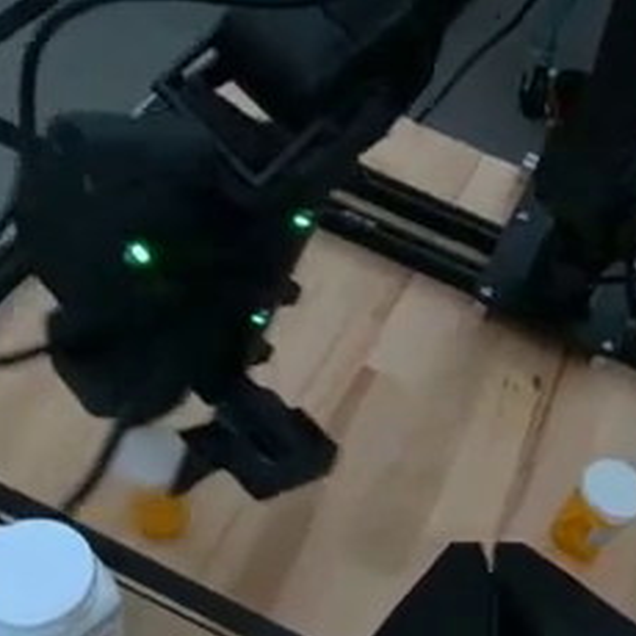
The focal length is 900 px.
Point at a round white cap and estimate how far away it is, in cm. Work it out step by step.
Pixel: (34, 565)
Endpoints: (33, 521), (33, 626)
Size in the image = 626 - 521 = 105 px
Actual size ≈ 3.6 cm
Distance from the camera = focal length * actual size / size in the image = 900 * 3.6 / 105 = 30.9 cm
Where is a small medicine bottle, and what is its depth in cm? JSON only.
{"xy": [156, 468], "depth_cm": 50.3}
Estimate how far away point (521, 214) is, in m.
0.776
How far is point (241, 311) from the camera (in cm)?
41.0
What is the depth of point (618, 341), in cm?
72.8
